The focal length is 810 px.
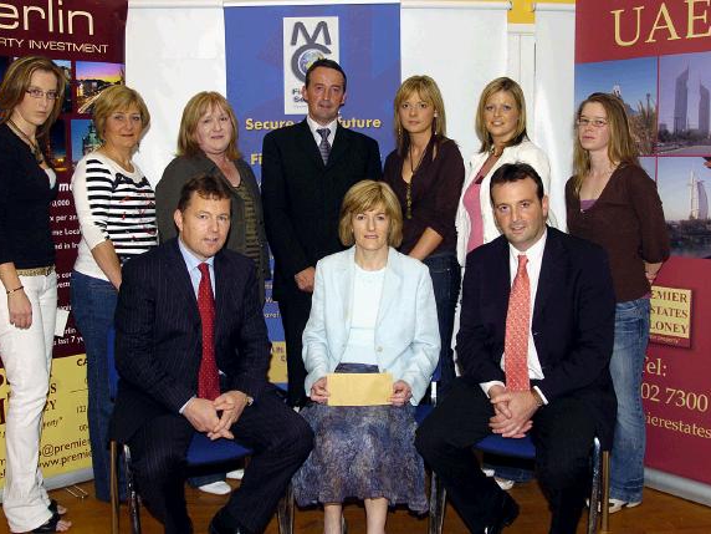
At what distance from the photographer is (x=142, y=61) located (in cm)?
472

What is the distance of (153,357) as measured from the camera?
127 inches

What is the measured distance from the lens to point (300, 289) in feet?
13.5

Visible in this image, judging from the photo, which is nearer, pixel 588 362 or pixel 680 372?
pixel 588 362

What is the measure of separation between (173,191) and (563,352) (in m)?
1.91

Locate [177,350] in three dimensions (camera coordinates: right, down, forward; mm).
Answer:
(-711, 332, 3229)

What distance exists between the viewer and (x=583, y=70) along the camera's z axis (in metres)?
4.35

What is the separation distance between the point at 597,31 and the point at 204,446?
291cm

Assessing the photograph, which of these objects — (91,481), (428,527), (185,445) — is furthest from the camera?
(91,481)

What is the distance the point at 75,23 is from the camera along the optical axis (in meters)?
4.06

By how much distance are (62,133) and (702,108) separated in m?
3.14

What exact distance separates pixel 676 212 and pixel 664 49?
2.63 ft

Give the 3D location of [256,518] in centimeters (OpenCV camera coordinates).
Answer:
(-38, 97, 314)

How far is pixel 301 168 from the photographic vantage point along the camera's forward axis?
4102 mm

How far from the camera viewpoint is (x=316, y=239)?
13.5 ft

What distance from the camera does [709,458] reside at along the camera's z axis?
4009 millimetres

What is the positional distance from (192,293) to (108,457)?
1.19 meters

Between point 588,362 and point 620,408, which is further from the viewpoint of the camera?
point 620,408

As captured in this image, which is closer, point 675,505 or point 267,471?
point 267,471

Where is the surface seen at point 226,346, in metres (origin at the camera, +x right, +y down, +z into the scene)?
(-0.53, 0.33, 3.36)

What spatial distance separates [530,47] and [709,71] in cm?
118

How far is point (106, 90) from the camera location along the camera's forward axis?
154 inches

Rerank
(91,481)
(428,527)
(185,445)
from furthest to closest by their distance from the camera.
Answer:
1. (91,481)
2. (428,527)
3. (185,445)
